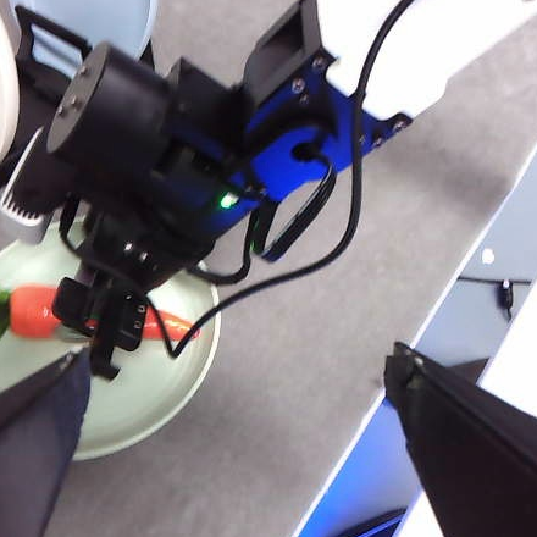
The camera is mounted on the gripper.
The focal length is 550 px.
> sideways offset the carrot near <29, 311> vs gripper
Close to 6.2 in left.
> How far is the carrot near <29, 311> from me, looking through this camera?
Approximately 16.3 in.
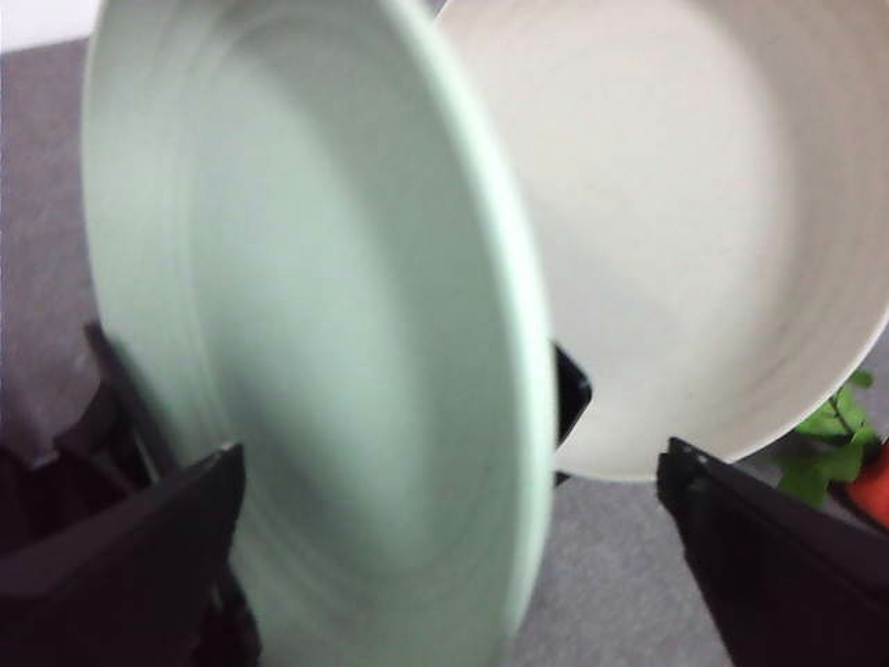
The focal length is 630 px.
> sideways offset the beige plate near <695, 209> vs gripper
Close to 3.2 in right.
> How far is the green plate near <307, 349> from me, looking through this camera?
Approximately 6.4 in.
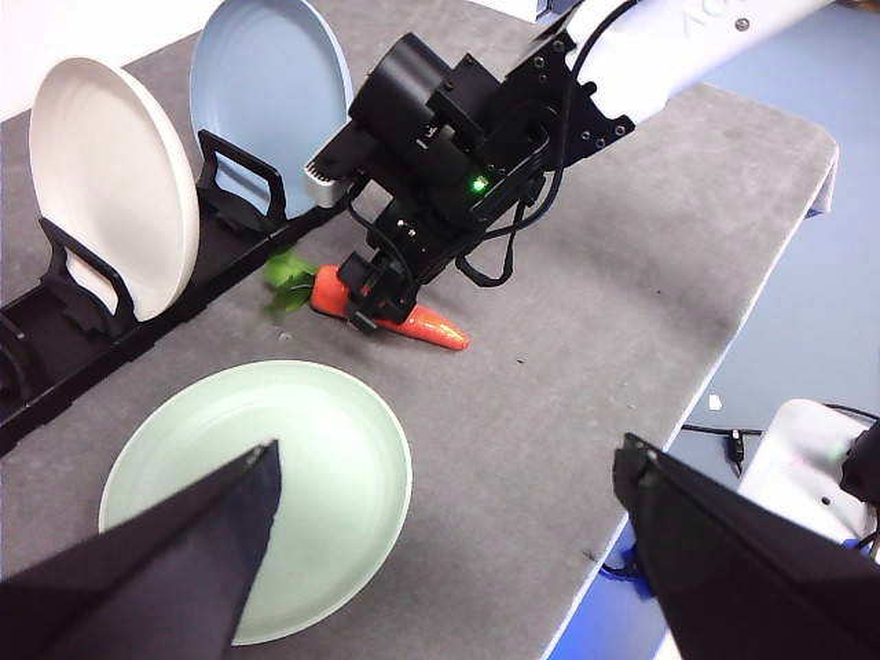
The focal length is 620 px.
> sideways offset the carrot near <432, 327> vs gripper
Close to 0.6 in left.
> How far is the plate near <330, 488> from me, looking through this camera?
Approximately 17.2 in.
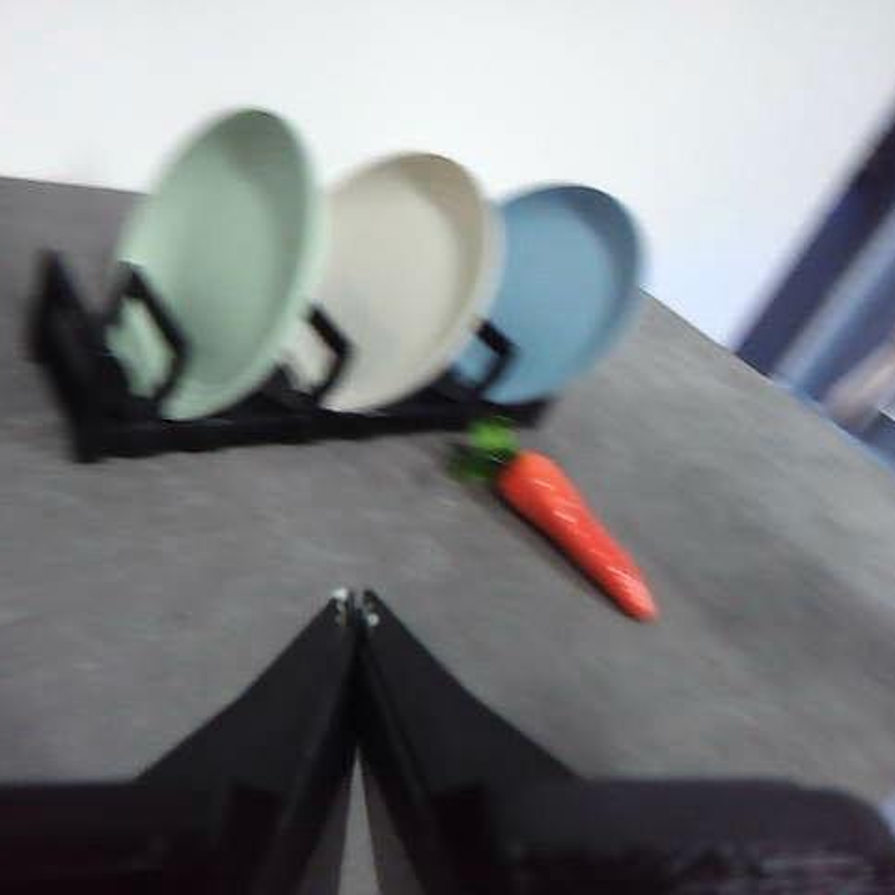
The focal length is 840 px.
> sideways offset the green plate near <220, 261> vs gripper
Close to 3.4 in left.
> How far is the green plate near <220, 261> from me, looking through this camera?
Approximately 21.6 in.
